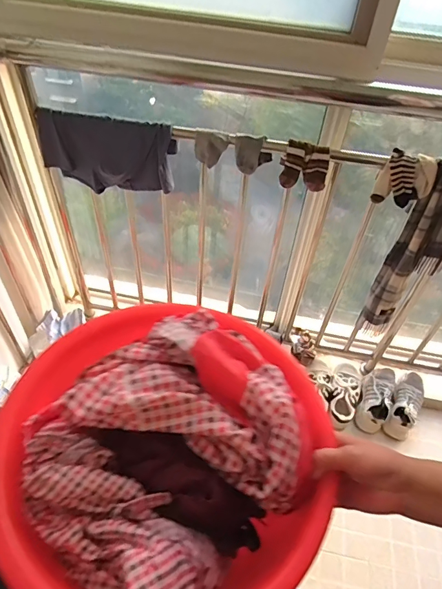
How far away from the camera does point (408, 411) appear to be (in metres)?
1.428

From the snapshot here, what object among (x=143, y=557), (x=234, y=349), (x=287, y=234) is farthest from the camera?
(x=287, y=234)

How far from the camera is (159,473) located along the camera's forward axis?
0.403 m

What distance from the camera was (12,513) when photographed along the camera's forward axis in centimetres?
36.6

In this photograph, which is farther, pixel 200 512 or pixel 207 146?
pixel 207 146

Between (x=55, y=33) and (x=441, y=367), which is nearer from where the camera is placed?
(x=55, y=33)

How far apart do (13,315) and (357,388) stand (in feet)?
3.965

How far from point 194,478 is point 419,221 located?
930 millimetres

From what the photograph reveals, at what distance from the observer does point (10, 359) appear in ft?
4.237

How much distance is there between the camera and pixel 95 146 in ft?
3.657

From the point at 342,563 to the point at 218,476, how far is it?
107.9 cm

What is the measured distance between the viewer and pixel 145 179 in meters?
1.157

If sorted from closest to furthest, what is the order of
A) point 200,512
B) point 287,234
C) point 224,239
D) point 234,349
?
point 200,512, point 234,349, point 287,234, point 224,239

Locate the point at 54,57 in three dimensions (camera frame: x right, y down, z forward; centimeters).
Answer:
(-40.9, -58.4, 100.2)

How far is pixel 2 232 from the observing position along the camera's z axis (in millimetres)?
1166

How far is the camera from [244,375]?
42.3cm

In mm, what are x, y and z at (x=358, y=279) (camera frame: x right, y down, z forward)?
(557, -62, 1653)

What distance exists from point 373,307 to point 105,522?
1.067 m

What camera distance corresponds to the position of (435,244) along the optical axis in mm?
1075

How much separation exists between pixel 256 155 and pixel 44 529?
3.055 feet

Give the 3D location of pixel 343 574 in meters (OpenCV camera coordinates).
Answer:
(0.355, 0.812, 1.182)

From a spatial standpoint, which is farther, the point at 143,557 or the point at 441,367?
the point at 441,367

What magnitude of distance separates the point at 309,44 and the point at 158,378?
2.845 ft
